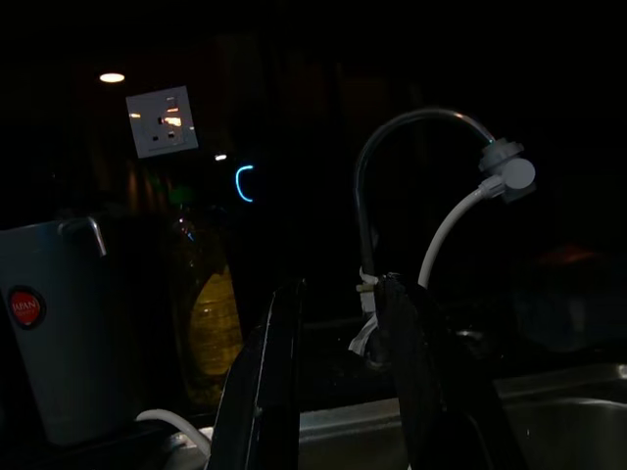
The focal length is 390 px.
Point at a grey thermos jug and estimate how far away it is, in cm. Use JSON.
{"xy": [60, 283], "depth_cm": 39.7}
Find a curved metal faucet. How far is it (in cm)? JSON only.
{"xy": [425, 113], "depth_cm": 40.3}
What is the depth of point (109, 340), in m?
0.423
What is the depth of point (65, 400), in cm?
40.5
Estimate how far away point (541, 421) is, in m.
0.400
